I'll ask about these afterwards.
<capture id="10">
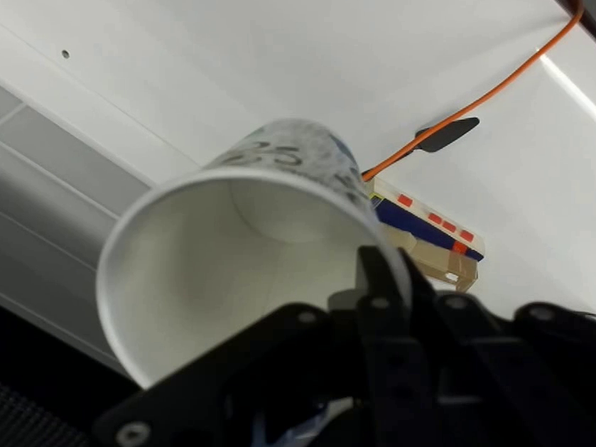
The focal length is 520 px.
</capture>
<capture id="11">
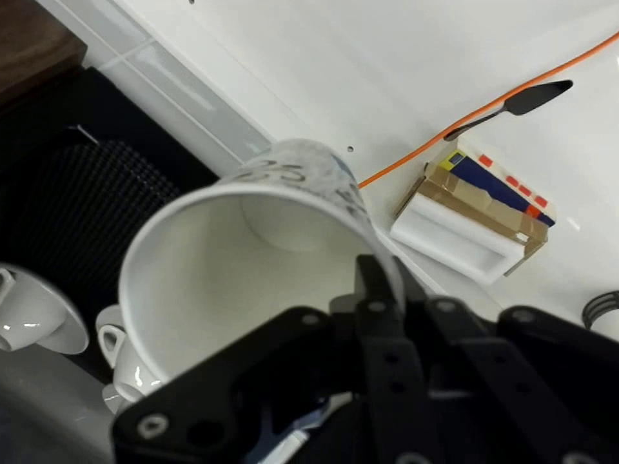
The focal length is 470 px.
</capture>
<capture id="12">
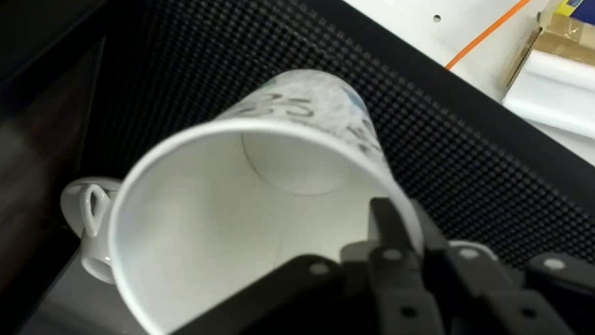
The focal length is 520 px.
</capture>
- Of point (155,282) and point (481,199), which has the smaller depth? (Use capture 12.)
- Point (155,282)
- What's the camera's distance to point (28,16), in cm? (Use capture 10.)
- 85.7 cm
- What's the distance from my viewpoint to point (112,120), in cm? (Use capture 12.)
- 32.9 cm
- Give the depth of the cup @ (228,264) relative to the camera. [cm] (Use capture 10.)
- 23.4 cm
